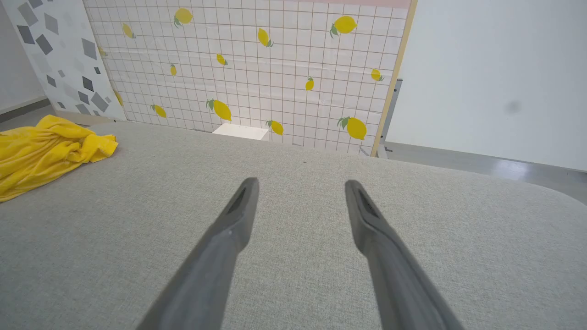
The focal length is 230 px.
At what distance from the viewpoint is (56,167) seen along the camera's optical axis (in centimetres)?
33.2

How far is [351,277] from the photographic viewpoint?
8.84 inches

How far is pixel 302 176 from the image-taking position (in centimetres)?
36.5

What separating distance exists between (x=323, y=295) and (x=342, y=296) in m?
0.018

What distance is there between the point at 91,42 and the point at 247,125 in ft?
2.617

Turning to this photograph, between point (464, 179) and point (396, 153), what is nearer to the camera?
point (464, 179)

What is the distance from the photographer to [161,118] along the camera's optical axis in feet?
3.738

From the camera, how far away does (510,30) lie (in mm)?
764

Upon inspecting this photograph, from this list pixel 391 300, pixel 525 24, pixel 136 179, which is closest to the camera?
pixel 391 300

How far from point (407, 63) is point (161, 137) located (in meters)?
0.925

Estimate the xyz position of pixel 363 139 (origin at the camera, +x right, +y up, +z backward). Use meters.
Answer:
(0.290, 0.104, -0.935)

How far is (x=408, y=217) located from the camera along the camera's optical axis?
29.7cm

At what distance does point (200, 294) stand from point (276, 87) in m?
0.915

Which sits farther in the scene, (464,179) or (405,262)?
(464,179)

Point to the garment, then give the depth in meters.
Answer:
(41, 151), 0.319 meters

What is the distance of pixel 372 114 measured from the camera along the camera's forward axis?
0.873 metres

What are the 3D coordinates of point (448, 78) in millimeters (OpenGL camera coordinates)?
(628, 347, -898)

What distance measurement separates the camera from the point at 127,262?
23.0 cm
